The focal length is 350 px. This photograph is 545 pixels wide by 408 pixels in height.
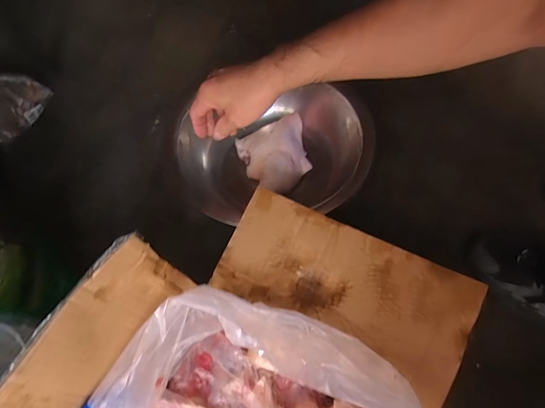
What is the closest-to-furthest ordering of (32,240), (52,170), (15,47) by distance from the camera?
(32,240) < (52,170) < (15,47)

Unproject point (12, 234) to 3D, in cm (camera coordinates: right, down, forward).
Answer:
(-34.4, 4.1, 47.5)

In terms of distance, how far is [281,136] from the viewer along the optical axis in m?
0.63

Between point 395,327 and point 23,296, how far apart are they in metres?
0.46

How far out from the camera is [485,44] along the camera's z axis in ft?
0.98

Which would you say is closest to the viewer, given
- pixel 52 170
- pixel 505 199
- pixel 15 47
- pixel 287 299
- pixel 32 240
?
pixel 287 299

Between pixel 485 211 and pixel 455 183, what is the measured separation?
74mm

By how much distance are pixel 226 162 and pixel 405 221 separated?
34.3cm

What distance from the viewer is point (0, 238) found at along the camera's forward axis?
0.45m

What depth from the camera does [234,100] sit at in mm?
407

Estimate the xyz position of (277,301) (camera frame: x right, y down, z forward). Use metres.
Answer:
(0.007, 0.121, 0.436)

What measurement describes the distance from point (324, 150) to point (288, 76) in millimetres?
297

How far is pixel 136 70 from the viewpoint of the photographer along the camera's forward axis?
2.726 feet

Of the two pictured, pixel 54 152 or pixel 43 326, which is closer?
pixel 43 326

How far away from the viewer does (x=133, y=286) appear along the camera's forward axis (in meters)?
0.37

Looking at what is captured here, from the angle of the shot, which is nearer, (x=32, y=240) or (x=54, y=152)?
(x=32, y=240)

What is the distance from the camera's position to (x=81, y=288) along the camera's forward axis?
319mm

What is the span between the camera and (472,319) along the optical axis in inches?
15.38

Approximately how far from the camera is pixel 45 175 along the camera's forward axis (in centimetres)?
71.6

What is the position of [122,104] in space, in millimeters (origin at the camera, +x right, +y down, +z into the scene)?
(-338, -226, 809)

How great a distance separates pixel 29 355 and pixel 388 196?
22.39 inches

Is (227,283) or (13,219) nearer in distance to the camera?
(227,283)

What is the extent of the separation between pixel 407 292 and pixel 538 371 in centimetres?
27.8
